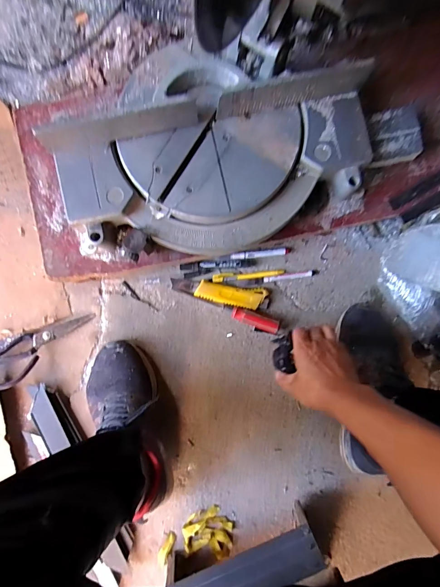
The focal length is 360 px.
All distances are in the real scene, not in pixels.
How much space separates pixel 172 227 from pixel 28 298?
0.936 feet

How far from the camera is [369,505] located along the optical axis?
0.65 metres

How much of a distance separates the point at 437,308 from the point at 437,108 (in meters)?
0.36

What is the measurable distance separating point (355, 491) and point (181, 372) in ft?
1.26

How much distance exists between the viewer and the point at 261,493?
0.65m

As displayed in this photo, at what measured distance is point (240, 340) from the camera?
65.2 centimetres

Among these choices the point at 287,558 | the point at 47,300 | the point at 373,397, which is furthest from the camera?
the point at 47,300

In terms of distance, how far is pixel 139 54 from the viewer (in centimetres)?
59.8

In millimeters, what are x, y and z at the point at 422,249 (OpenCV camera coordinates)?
(330, -71, 584)

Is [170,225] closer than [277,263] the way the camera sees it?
Yes

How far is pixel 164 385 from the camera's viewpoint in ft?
2.06

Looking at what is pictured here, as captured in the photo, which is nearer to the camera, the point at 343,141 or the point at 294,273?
the point at 343,141

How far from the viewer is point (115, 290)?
2.094 ft

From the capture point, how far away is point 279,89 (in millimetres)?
505

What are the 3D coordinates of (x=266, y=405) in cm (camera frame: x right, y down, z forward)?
(8.4, 20.3, 65.2)

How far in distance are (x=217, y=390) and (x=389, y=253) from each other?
38.6cm

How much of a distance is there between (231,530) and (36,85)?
85.7 centimetres

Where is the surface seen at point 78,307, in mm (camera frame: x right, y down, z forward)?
(-252, 25, 641)

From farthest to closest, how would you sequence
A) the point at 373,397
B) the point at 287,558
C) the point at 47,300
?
the point at 47,300, the point at 287,558, the point at 373,397

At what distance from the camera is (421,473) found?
0.988ft

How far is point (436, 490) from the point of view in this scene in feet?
0.94

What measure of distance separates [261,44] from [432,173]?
0.37 metres
